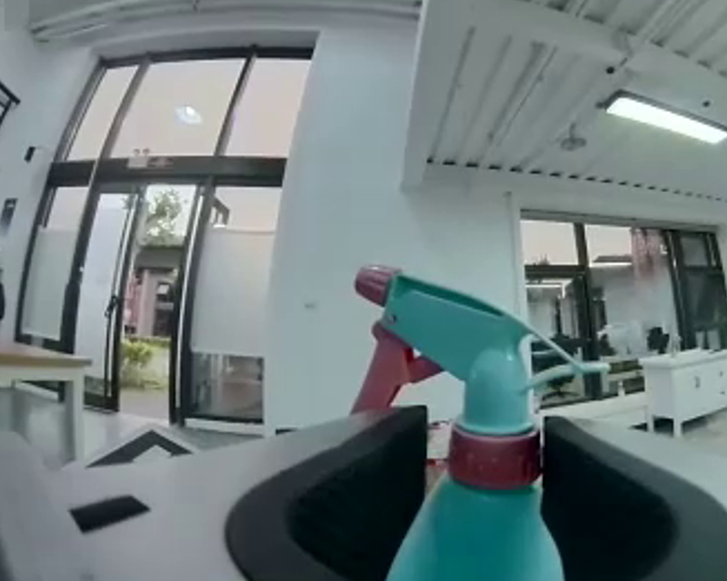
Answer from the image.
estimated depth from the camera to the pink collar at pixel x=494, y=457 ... 0.09 meters
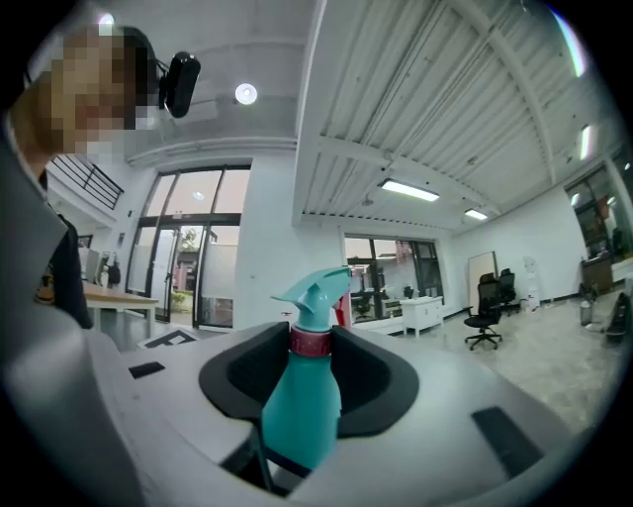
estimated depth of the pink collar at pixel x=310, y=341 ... 0.09 meters
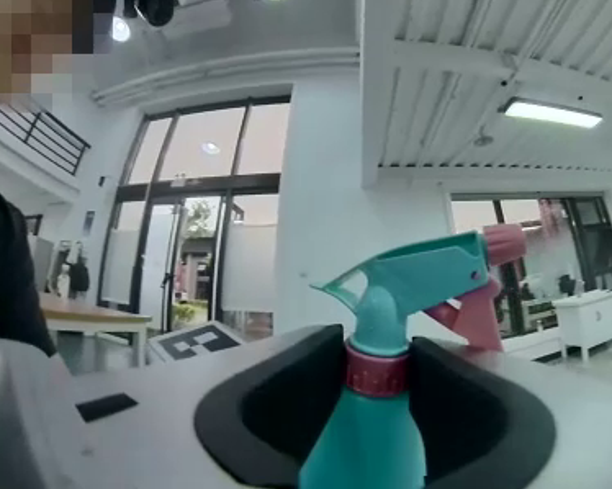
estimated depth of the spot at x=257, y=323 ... 3.57 meters
